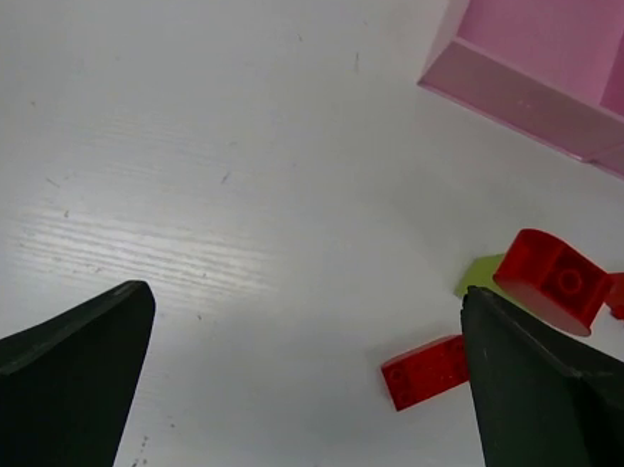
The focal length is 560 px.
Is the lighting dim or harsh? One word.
Dim

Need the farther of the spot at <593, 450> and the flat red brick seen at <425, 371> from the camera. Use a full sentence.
In terms of distance to the camera, between the spot at <593, 450> and the flat red brick seen at <425, 371> the larger belongs to the flat red brick seen at <425, 371>.

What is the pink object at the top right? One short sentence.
It looks like a pink open container, partly out of view.

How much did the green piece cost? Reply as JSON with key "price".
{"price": "can't tell from the photo"}

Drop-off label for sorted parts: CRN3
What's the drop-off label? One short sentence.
The drop-off label is CRN3.

